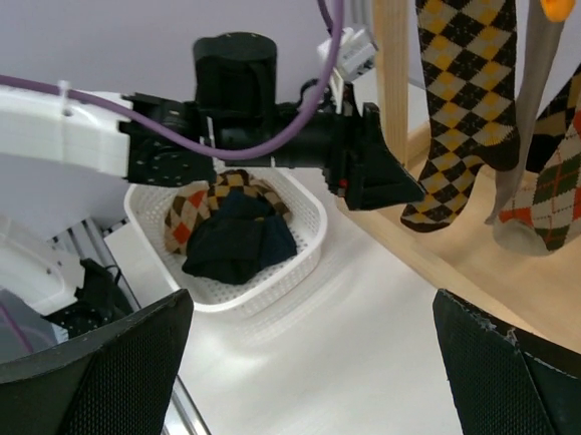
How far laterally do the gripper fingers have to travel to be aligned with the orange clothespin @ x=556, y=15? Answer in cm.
Right by 14.4cm
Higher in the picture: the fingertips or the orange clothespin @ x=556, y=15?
The orange clothespin @ x=556, y=15
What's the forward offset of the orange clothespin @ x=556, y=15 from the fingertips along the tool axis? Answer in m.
0.171m
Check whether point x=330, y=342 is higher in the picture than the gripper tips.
No
